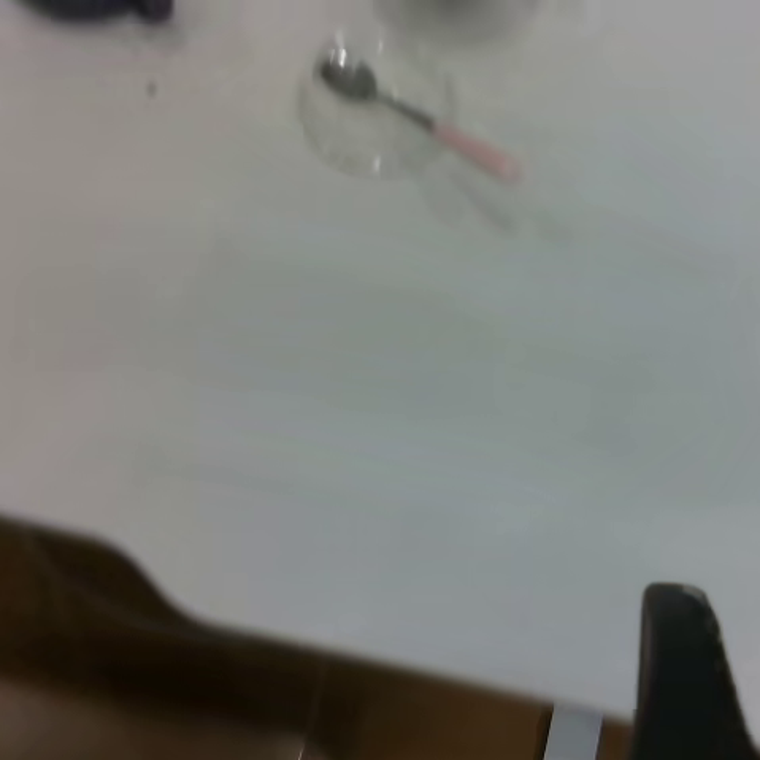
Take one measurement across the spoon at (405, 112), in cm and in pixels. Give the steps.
Physical size: about 12.9 cm
Edge pixels: (322, 59), (512, 181)
Apparent size = sqrt((512 - 322)^2 + (181 - 59)^2) = 226 px
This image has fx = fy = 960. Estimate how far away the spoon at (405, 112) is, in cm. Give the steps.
Depth = focal length * physical size / apparent size = 960 * 12.9 / 226 = 54.8 cm
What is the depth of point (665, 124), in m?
0.554
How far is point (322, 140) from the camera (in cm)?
53.1
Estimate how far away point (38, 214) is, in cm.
50.1
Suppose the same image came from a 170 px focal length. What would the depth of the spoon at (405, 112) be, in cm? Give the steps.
Depth = focal length * physical size / apparent size = 170 * 12.9 / 226 = 9.7 cm
